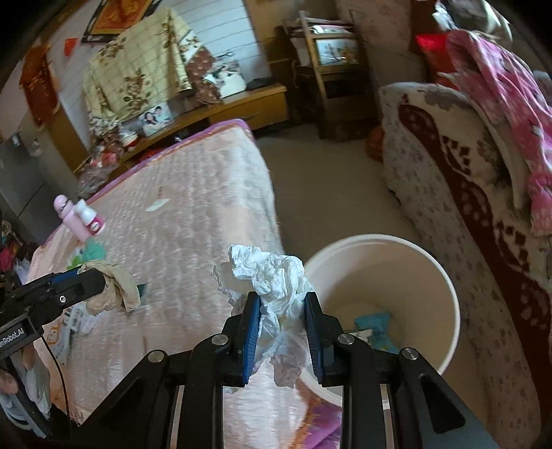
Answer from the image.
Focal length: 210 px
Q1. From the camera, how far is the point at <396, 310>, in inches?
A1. 16.6 inches

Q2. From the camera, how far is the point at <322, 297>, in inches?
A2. 16.1 inches

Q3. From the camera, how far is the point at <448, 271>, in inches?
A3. 19.8 inches

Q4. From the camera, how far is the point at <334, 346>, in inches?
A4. 2.9 inches

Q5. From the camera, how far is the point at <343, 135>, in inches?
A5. 46.7 inches

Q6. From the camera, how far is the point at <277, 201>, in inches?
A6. 40.4 inches

